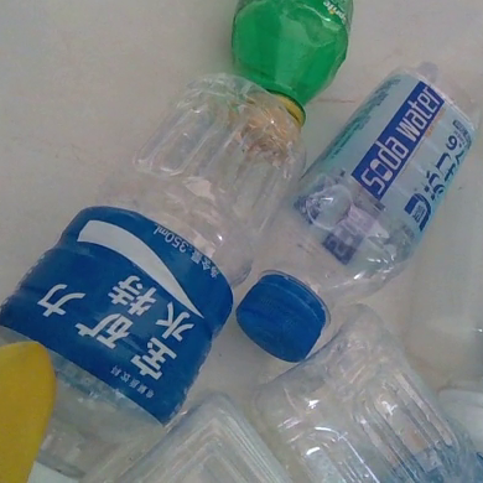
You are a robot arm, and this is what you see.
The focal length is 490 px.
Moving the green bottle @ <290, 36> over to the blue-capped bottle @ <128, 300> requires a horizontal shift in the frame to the left.
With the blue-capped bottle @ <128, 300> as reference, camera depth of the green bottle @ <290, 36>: farther.
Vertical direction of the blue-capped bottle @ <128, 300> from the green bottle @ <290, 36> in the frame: down
